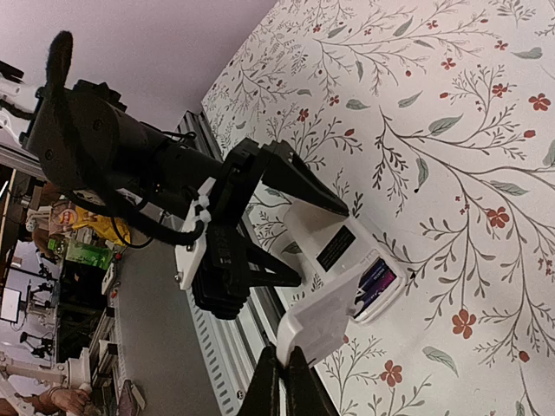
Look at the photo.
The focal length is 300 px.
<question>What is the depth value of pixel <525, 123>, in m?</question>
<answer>0.156 m.</answer>
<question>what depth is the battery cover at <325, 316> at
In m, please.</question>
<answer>0.097 m.</answer>
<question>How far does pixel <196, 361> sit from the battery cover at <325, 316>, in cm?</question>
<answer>32.5 cm.</answer>
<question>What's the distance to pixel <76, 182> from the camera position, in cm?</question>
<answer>13.8 cm.</answer>
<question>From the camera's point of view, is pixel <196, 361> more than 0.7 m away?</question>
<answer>No.</answer>
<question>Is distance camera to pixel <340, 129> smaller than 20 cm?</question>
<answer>No.</answer>
